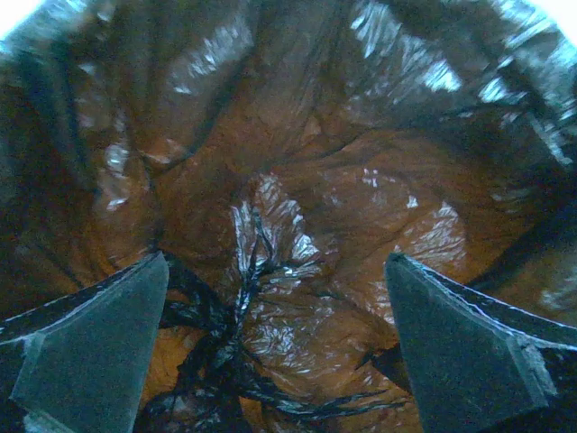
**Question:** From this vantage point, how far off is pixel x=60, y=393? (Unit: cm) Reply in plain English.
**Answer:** It's 7.6 cm away.

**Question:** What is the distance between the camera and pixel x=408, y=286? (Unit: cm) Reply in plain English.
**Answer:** The camera is 12.5 cm from pixel x=408, y=286.

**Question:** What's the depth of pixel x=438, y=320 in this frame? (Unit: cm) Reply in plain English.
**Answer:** Around 10.2 cm.

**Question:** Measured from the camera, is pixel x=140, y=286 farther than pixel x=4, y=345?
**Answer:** Yes.

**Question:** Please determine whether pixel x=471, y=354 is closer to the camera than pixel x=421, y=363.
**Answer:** Yes.

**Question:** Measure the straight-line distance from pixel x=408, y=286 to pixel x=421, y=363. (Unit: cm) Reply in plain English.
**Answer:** Looks like 2.3 cm.

